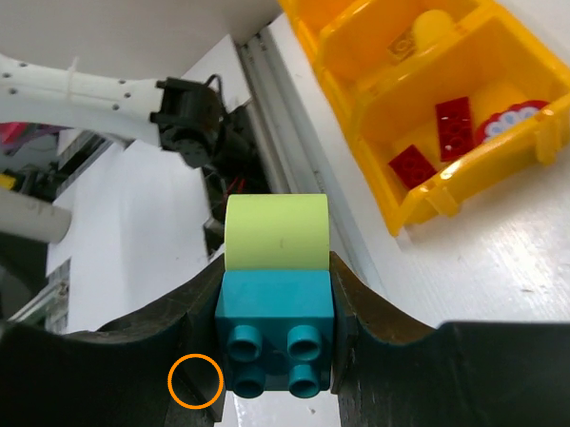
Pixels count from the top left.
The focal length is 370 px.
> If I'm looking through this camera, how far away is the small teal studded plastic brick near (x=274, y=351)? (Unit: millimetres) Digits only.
99
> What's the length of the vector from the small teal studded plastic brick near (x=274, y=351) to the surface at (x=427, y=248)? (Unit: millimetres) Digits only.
289
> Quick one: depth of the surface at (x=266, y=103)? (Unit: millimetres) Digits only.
592
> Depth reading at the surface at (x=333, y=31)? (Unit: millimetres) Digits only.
414
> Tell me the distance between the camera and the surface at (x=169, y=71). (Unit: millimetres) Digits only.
722
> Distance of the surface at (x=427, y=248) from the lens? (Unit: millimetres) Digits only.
353
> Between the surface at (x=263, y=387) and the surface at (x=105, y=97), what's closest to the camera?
surface at (x=263, y=387)
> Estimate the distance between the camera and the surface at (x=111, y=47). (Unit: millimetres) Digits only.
659
